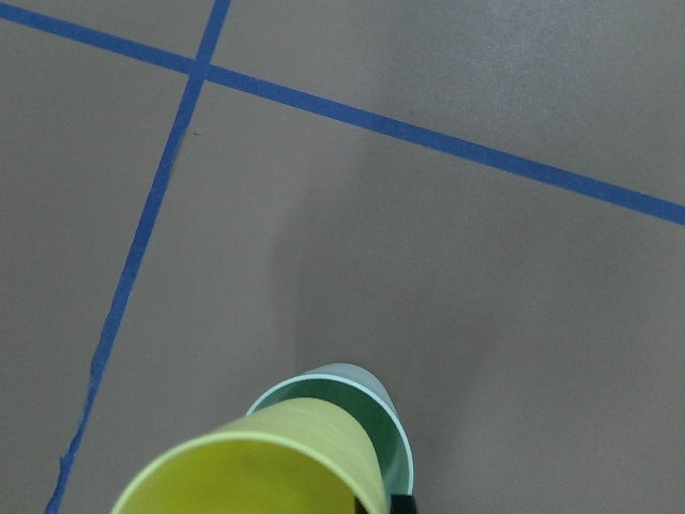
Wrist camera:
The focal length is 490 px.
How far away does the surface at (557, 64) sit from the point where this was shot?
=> Approx. 0.283 m.
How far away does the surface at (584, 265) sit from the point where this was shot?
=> Approx. 0.279 m.
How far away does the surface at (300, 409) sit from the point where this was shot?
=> Approx. 0.166 m.
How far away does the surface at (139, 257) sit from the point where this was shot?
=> Approx. 0.307 m.
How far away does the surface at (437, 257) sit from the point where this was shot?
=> Approx. 0.288 m.
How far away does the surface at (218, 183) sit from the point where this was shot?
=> Approx. 0.303 m.
